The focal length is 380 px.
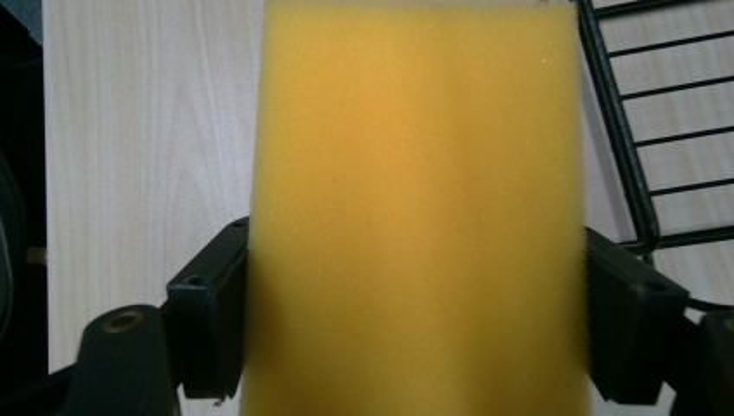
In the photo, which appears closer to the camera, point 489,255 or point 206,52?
point 489,255

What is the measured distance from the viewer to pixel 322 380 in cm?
6.3

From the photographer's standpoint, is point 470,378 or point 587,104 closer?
point 470,378

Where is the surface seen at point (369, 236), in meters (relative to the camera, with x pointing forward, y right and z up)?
(0.064, 0.001, -0.005)

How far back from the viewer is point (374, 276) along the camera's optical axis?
6.3cm

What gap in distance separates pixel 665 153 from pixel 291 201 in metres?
0.174

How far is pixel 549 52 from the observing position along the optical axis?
6.7cm

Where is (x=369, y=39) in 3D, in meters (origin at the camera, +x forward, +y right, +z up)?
(0.068, 0.001, 0.030)

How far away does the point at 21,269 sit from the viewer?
26.1 centimetres

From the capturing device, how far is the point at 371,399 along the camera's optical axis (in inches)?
2.44

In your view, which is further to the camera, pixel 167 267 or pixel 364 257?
pixel 167 267

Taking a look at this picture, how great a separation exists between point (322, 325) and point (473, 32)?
0.058 metres

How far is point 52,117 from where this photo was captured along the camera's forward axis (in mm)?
186

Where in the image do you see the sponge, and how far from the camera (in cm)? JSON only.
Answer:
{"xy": [416, 208], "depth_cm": 6.4}

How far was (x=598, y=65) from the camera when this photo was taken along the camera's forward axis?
0.426 ft

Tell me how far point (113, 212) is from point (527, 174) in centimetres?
18.4

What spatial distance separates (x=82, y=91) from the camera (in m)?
0.187
